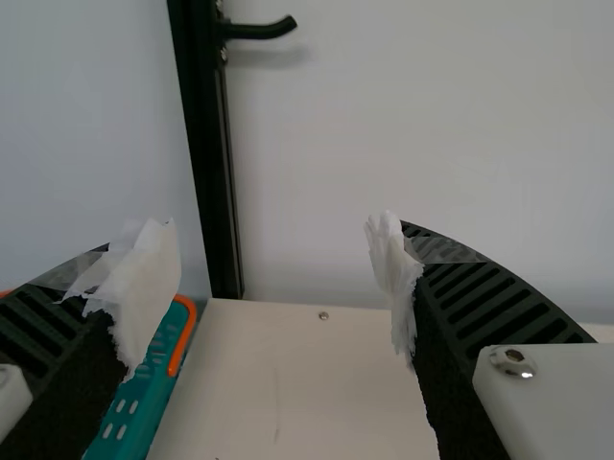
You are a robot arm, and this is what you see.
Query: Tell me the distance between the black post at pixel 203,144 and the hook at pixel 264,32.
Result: Straight line: 14.0 centimetres.
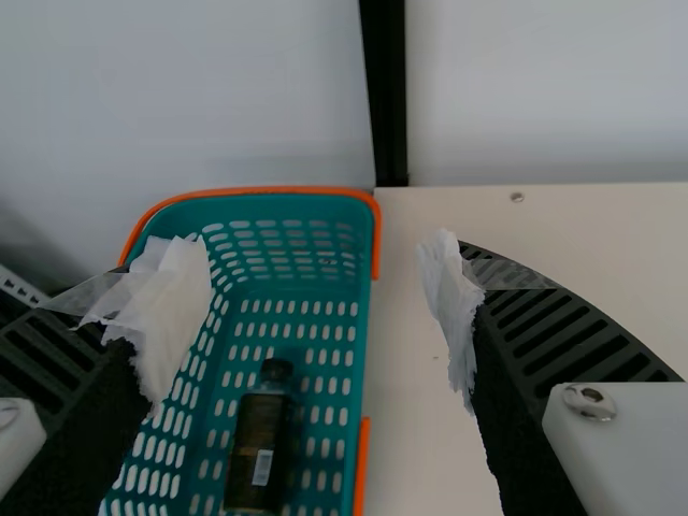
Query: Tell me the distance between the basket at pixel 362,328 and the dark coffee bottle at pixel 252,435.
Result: Straight line: 20.2 centimetres.
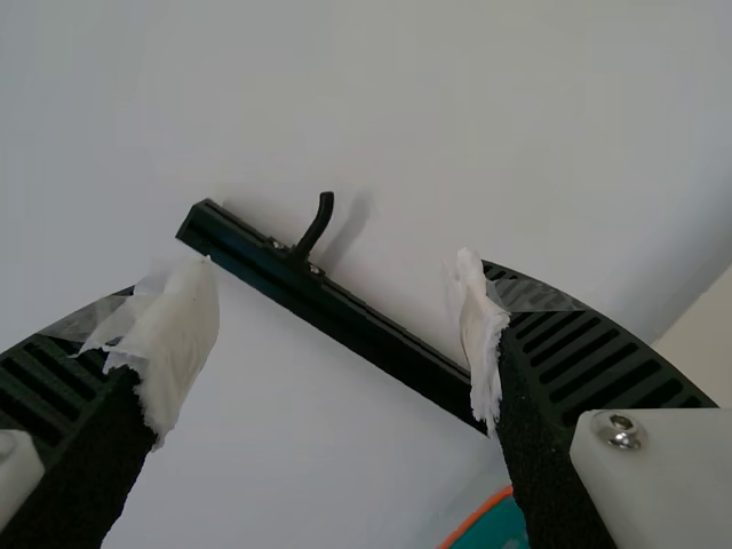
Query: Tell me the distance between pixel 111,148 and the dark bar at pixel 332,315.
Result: Straight line: 29.6 centimetres.
